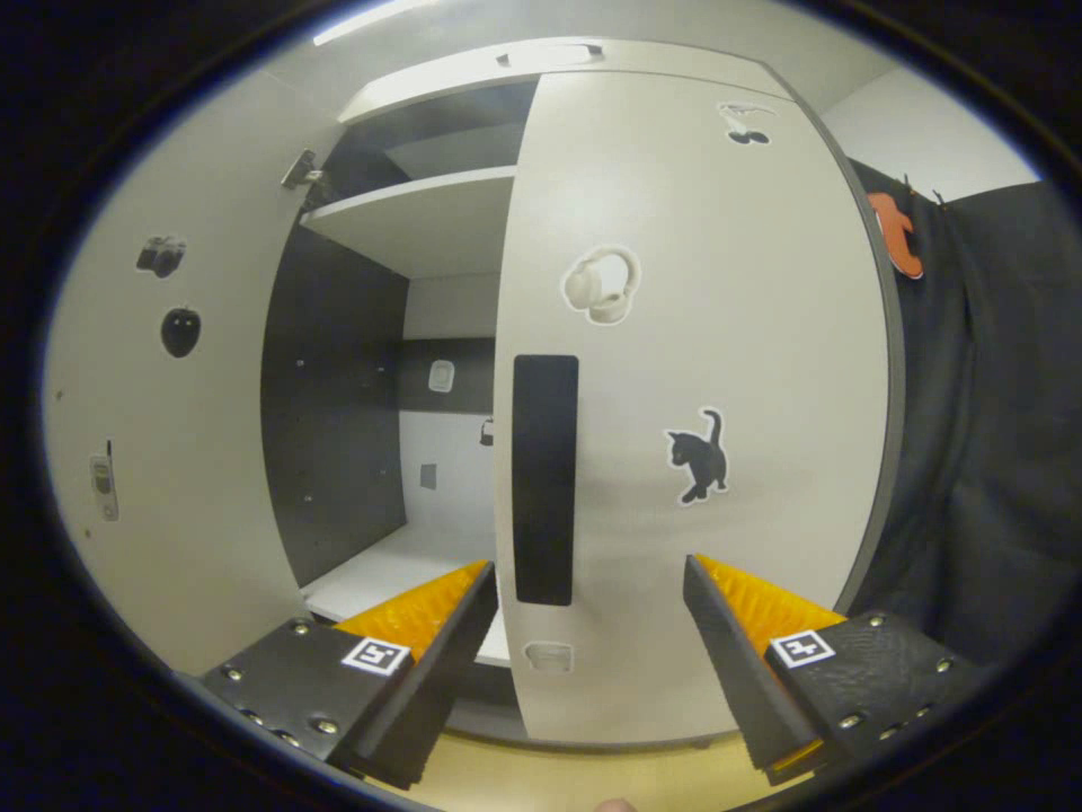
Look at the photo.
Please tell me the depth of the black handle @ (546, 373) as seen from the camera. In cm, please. 15.3 centimeters
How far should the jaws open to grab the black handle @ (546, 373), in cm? 2.9 centimeters
